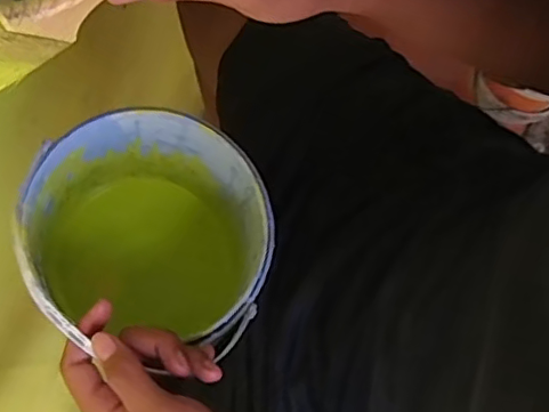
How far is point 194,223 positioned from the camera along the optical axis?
636 millimetres

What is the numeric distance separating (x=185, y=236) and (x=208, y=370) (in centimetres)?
26.0

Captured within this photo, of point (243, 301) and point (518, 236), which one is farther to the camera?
point (243, 301)

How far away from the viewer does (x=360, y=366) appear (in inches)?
16.18

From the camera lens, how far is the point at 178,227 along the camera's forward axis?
0.632 meters

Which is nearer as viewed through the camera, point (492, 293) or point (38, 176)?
point (492, 293)

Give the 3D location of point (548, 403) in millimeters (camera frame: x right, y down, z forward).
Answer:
(101, 74, 256)

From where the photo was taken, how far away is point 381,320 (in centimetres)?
40.3

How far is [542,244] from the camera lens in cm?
29.6

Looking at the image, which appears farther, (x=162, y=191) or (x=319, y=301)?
(x=162, y=191)

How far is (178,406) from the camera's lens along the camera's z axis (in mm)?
353

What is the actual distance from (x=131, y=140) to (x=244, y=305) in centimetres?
17.4

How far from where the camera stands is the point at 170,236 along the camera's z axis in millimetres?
630

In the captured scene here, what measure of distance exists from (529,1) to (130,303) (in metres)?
0.434

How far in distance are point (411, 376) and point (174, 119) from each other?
0.249 m

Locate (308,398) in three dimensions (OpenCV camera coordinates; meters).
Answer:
(0.023, 0.135, 0.456)

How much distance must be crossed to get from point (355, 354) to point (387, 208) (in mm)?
114

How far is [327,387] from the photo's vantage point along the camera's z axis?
1.449 ft

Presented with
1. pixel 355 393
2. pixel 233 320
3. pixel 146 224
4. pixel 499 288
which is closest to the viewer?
pixel 499 288

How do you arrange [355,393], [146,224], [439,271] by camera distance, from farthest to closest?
[146,224] → [355,393] → [439,271]

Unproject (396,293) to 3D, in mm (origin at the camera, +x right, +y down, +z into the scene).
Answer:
(72, 53, 398)

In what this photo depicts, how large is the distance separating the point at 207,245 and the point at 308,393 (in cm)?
22.2

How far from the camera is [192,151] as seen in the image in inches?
20.93
